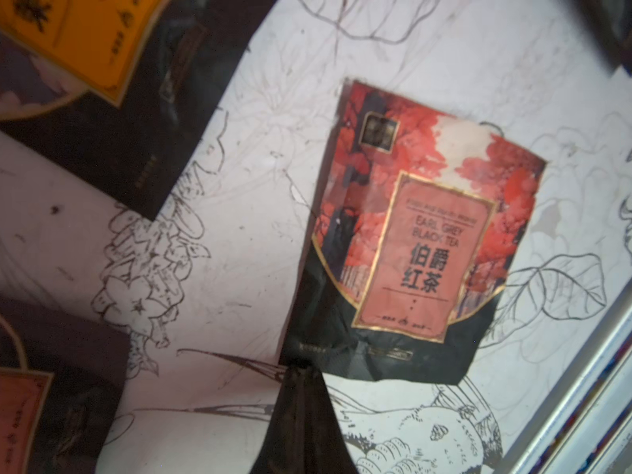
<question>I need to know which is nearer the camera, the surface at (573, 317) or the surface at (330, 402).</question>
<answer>The surface at (330, 402).</answer>
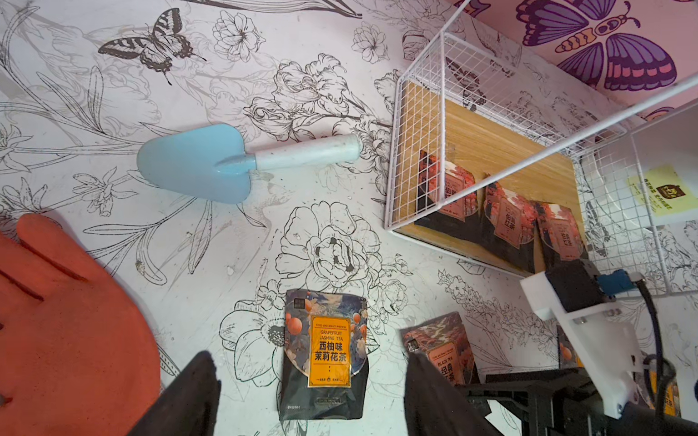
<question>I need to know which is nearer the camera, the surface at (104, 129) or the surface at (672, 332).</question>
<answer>The surface at (104, 129).</answer>
